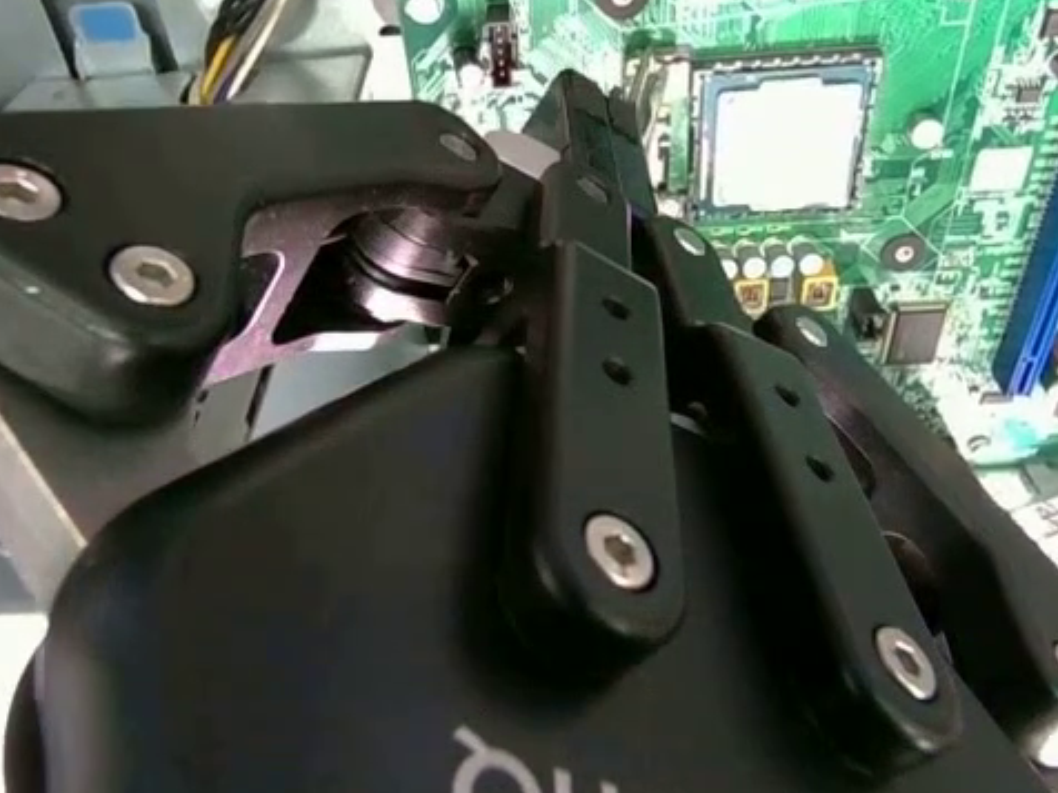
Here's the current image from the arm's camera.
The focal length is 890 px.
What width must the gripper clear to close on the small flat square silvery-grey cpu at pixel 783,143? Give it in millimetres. 37
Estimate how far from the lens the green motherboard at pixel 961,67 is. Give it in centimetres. 20.4
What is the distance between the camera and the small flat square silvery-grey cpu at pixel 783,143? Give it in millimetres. 210
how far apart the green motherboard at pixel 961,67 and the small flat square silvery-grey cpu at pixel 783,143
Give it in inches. 1.7
